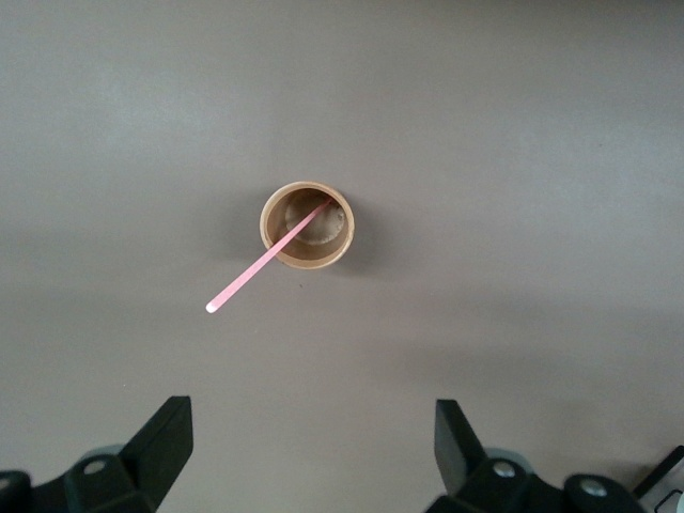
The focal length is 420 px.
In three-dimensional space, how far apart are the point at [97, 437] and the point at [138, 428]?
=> 2 in
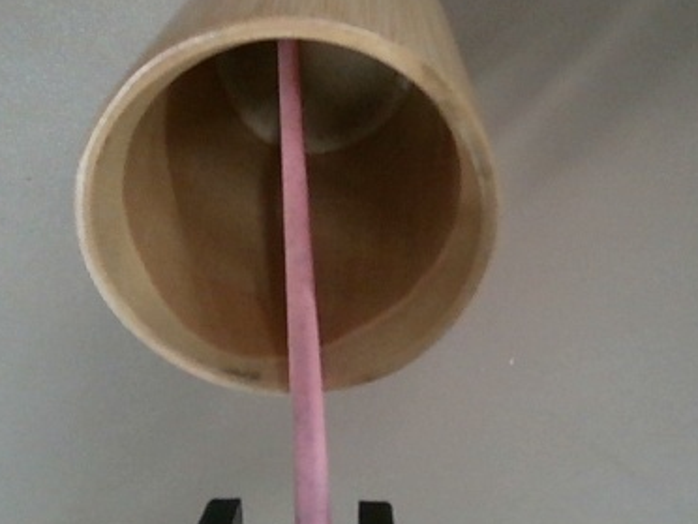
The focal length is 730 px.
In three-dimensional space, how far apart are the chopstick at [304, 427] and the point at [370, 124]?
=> 5 in
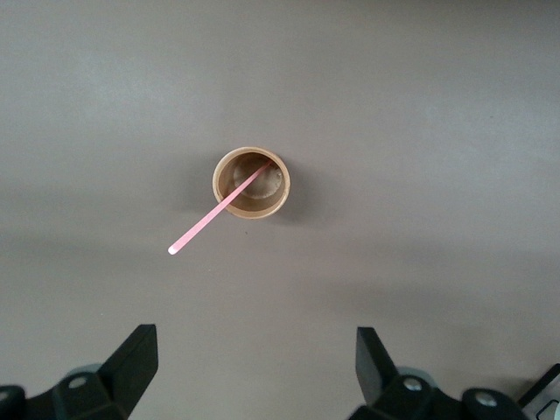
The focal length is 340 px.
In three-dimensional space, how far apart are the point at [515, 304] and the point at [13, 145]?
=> 31 in
